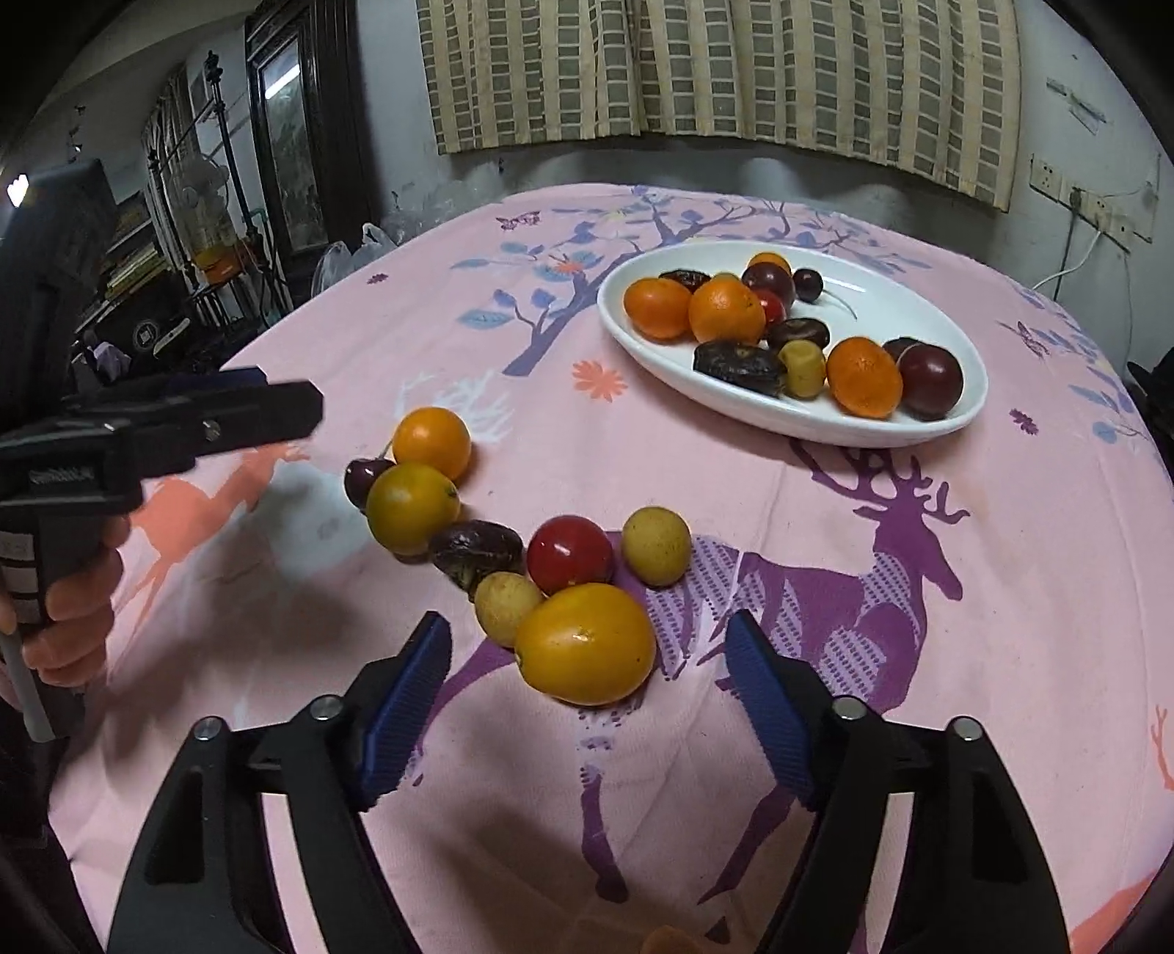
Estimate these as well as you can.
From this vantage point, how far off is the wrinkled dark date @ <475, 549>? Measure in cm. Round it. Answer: Maybe 15 centimeters.
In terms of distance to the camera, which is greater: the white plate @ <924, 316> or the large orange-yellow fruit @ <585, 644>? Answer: Probably the white plate.
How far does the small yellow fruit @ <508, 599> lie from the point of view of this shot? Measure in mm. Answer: Maybe 141 millimeters.
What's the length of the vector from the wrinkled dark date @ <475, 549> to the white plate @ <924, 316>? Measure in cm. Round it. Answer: approx 34 centimeters
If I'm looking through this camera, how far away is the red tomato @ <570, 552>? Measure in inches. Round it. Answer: The depth is 6 inches.
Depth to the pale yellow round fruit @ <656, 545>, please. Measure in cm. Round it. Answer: Approximately 15 centimeters.
